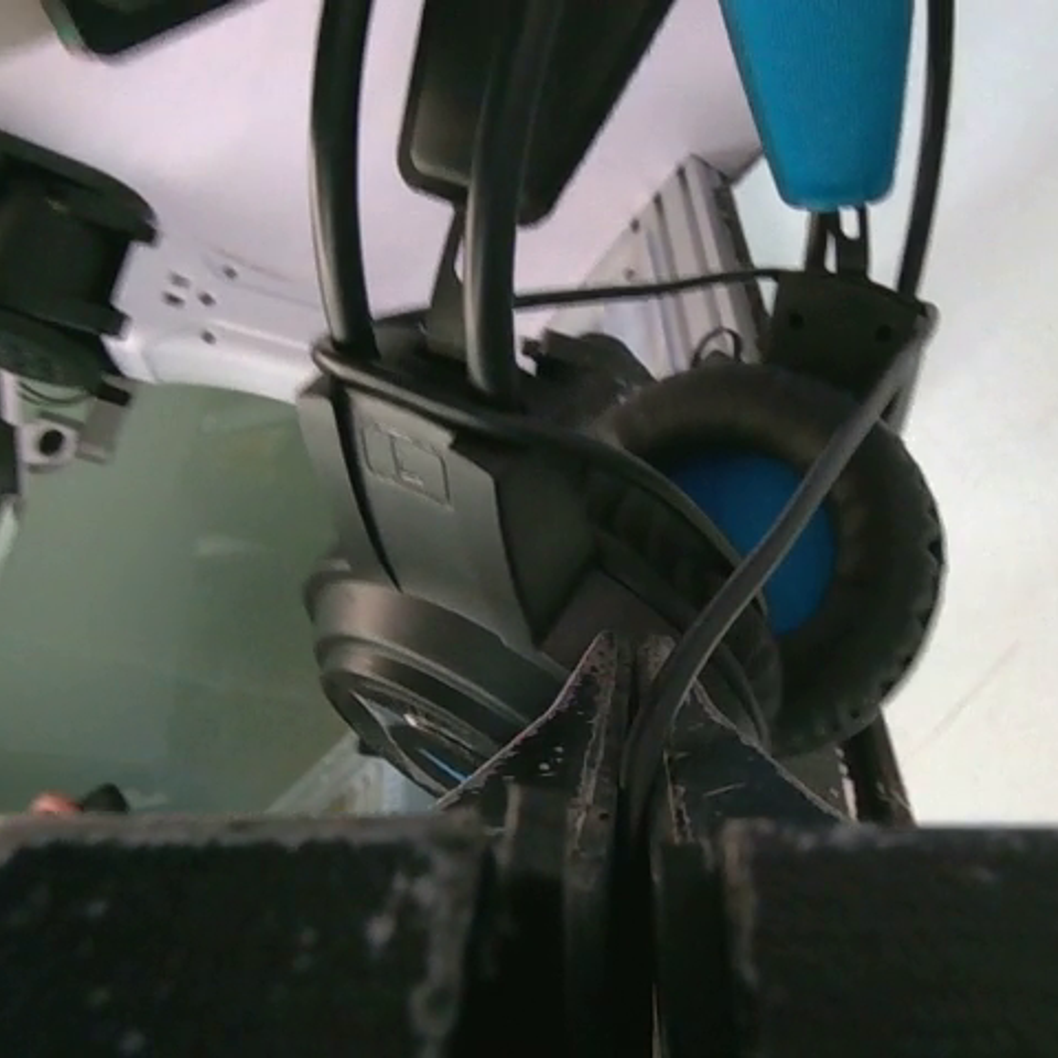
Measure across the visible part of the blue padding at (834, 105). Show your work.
Physical size ≈ 3.6 cm
Endpoints: (750, 105), (902, 105)
Size in the image = 902 - 750 = 152 px
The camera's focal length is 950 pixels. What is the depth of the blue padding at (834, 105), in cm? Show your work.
Distance = focal length · physical size / size in the image = 950 · 3.6 / 152 = 22.5 cm
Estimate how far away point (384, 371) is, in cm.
15.8
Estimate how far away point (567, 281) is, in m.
0.832
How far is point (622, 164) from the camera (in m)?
0.748
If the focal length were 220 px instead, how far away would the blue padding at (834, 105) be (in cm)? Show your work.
Distance = focal length · physical size / size in the image = 220 · 3.6 / 152 = 5.2 cm
